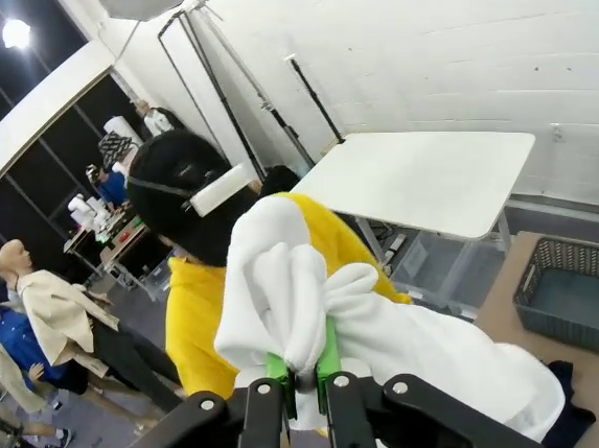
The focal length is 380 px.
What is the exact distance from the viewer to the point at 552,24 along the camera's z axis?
124.1 centimetres

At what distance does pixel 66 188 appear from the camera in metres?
5.690

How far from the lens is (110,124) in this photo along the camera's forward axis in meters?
5.431

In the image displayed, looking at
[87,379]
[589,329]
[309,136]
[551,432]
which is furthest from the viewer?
[309,136]

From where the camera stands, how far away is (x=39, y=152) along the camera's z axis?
17.333 feet

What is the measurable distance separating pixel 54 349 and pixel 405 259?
2136 mm

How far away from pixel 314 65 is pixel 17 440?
2.726m

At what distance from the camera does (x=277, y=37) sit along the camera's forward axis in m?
2.576

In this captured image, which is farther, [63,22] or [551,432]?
[63,22]

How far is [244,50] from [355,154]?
1.682 metres

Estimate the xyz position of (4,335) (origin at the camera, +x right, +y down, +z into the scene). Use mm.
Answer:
(-1903, 703, 1825)

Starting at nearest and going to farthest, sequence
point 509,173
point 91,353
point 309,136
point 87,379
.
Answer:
point 509,173 → point 91,353 → point 87,379 → point 309,136

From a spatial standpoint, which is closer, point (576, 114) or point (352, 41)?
point (576, 114)

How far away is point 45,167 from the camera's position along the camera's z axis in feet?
17.718

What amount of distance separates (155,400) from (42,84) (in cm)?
543.1

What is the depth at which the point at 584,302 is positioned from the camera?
74.3 centimetres

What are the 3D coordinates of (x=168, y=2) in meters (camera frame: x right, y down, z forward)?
(-0.554, -0.932, 1.339)

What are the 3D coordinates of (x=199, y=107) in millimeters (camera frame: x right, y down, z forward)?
(-1071, -1247, 3815)

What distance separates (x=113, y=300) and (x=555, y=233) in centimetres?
518.5

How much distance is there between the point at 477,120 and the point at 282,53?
152.3 centimetres

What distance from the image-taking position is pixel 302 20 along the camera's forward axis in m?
2.284

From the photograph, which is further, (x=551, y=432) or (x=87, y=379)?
(x=87, y=379)

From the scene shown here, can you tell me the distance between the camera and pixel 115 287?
512.4 centimetres
